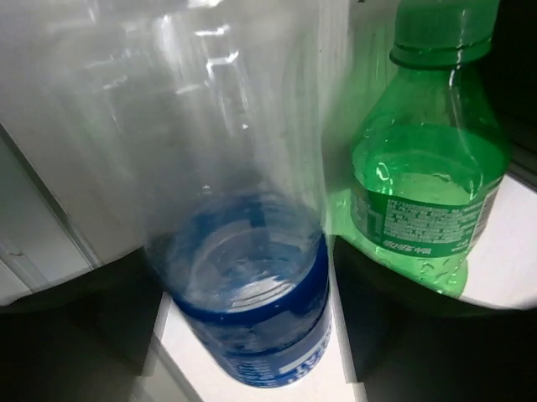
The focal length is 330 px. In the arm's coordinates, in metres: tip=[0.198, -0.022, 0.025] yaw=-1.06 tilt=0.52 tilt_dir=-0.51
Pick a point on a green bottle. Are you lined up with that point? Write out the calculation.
Green bottle: at (424, 193)
Where the gripper would land: (250, 241)
Error right in the image: about 0.057 m
Error up in the image: about 0.031 m
Image right, in the arm's axes = (cos(yaw), sin(yaw)) = (cos(-1.06), sin(-1.06)) = (0.489, -0.872)
Image up, in the arm's axes = (-sin(yaw), cos(yaw)) = (0.872, 0.489)
Move = error right * image right + error up * image up = 0.057 * (0.489, -0.872) + 0.031 * (0.872, 0.489) = (0.055, -0.035) m
Target = tip + move = (0.198, -0.022) + (0.055, -0.035) = (0.253, -0.057) m
Length of the move = sqrt(0.055^2 + (-0.035)^2) = 0.065 m
Lined up (within 0.02 m)? 0.065 >= 0.02, so no
